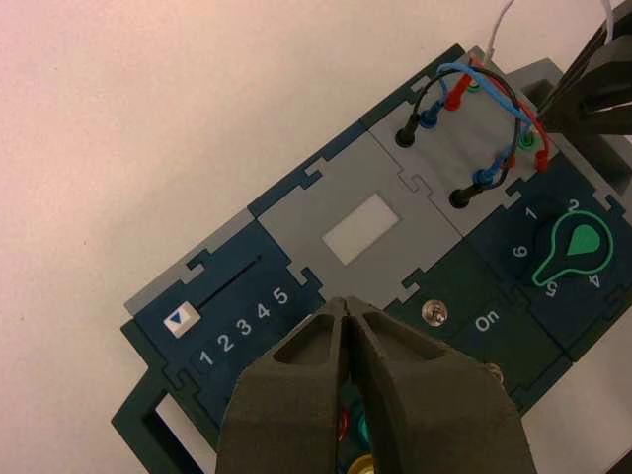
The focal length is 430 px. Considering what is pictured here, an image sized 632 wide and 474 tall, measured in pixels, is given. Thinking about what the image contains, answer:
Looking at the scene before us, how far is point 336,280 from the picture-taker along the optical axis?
10.89 inches

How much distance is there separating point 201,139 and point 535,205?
274 mm

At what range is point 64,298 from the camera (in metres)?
0.347

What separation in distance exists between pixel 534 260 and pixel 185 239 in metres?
0.267

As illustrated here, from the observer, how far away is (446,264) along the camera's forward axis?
28.3 centimetres

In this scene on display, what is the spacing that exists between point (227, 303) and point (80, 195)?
0.621 ft

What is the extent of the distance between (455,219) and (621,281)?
12.0cm

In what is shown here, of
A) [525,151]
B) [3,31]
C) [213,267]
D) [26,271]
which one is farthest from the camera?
[3,31]

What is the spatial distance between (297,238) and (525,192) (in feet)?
0.529

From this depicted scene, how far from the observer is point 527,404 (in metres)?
0.270

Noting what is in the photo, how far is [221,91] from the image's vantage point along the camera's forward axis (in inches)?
15.21

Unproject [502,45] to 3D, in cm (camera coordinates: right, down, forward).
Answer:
(18.0, -18.5, 41.0)

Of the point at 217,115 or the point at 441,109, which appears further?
the point at 217,115

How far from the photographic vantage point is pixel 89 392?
0.336m

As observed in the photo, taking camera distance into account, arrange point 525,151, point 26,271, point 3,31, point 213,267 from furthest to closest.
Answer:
1. point 3,31
2. point 26,271
3. point 525,151
4. point 213,267

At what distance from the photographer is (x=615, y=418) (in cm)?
35.4

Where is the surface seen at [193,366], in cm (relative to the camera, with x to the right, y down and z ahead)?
(-7.5, 8.0, 26.1)

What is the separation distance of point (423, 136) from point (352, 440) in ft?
0.672

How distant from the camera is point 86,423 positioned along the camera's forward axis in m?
0.332

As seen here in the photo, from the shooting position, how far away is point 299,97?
39.0 cm

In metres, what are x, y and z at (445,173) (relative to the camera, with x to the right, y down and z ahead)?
(0.089, -0.044, 0.293)

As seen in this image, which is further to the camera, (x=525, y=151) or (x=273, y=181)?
(x=273, y=181)

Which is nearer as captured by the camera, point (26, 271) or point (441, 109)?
point (441, 109)
